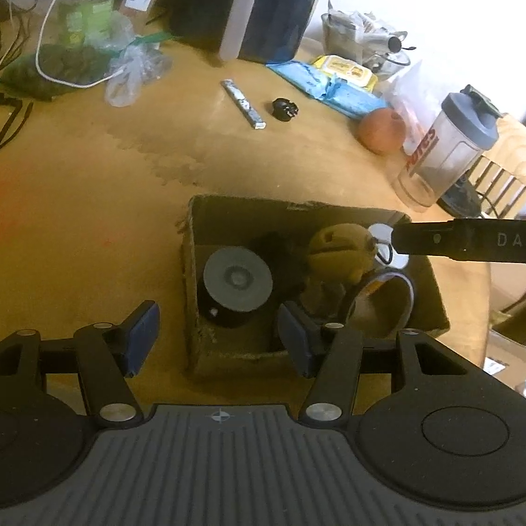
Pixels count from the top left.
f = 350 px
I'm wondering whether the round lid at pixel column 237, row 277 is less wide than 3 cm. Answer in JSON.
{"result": false}
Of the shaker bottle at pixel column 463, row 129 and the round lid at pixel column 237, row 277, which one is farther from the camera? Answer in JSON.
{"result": "shaker bottle"}
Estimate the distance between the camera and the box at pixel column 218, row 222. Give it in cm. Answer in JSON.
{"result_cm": 30.5}
